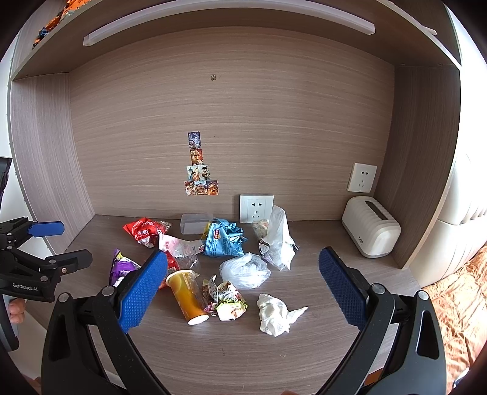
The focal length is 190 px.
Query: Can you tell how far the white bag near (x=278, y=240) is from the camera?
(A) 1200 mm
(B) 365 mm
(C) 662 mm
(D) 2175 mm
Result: B
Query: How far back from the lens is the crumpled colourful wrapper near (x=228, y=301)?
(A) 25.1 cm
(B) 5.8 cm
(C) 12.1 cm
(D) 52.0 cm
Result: A
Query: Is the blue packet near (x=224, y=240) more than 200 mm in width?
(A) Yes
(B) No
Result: B
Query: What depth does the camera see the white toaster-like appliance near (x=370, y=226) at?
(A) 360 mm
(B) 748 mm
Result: A
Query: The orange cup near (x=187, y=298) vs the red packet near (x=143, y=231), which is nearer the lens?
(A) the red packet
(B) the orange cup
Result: B
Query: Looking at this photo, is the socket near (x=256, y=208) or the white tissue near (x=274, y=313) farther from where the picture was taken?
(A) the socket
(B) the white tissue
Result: A
